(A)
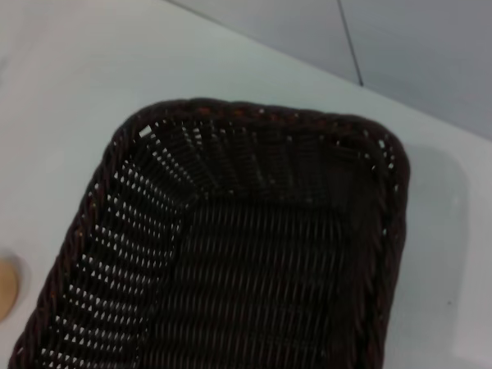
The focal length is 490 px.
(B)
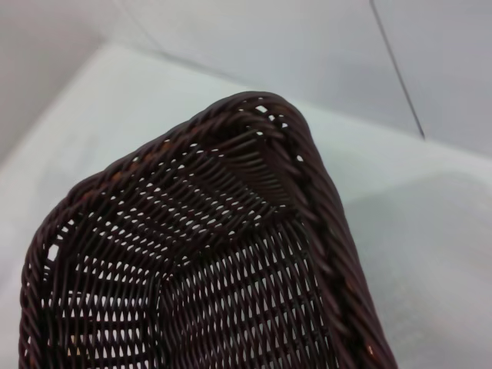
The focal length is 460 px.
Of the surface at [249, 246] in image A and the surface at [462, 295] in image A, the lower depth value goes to the surface at [462, 295] in image A.
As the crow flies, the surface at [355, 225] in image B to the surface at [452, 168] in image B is 3.4 inches.
